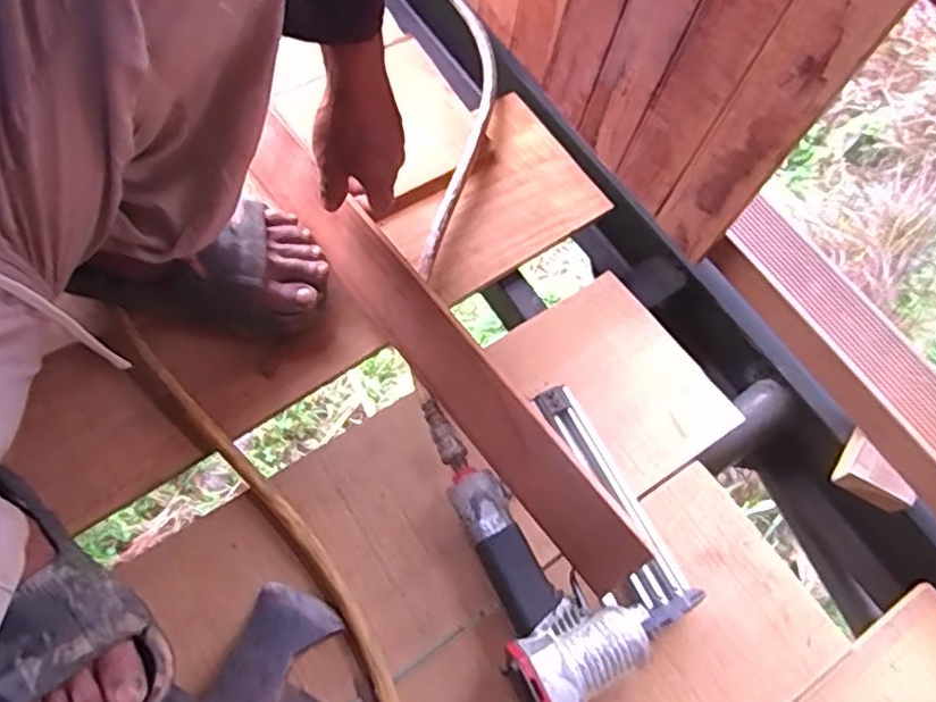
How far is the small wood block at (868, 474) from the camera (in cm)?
61.0
